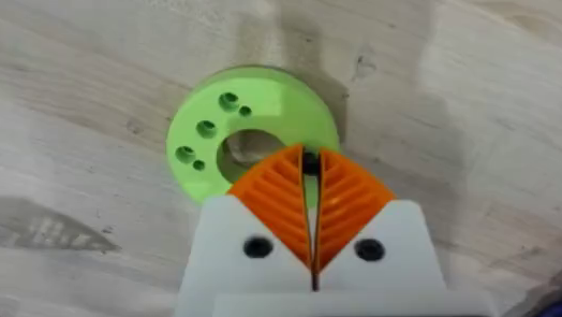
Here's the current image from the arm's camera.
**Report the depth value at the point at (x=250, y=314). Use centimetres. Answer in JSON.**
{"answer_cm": 10.3}

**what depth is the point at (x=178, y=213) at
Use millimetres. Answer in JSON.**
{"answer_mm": 248}

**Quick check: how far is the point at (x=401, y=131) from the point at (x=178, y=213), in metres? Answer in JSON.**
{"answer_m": 0.143}

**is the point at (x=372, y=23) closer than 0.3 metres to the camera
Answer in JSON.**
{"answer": true}

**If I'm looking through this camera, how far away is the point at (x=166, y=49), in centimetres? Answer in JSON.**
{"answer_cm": 19.1}

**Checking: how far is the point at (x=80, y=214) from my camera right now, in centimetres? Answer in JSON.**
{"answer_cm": 25.2}

